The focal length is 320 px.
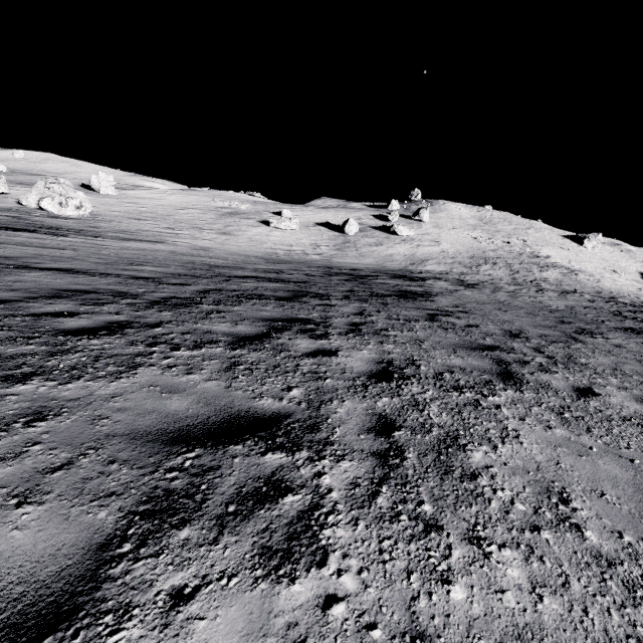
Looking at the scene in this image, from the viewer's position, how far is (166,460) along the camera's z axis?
7.42ft

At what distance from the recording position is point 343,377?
4164 mm

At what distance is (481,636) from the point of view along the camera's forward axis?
4.95ft

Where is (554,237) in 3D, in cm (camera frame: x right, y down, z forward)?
(4481, -1616, 6194)

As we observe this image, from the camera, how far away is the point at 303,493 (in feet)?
7.11

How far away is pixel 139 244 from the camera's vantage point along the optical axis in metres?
20.1

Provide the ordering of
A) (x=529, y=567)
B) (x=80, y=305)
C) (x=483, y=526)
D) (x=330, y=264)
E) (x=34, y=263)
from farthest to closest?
(x=330, y=264) > (x=34, y=263) > (x=80, y=305) > (x=483, y=526) > (x=529, y=567)

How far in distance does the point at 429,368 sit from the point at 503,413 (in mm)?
1318

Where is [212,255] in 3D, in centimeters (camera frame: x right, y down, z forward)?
(-685, -414, 2020)

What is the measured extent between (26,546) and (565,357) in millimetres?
8622

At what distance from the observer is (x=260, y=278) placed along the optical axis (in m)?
12.6

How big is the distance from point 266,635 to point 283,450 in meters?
1.21

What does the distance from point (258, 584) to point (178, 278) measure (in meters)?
9.61

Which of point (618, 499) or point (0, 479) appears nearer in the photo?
point (0, 479)

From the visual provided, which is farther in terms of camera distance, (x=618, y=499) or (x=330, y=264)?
(x=330, y=264)

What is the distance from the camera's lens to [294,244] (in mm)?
36469

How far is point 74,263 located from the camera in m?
9.84

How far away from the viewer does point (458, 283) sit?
2303 centimetres

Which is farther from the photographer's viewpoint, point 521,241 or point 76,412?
point 521,241

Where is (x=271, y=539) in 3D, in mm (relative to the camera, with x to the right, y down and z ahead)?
(-282, 1232, 1820)

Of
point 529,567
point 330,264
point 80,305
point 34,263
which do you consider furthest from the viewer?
point 330,264

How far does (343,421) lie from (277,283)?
9213 millimetres

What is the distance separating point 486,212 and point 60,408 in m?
85.4
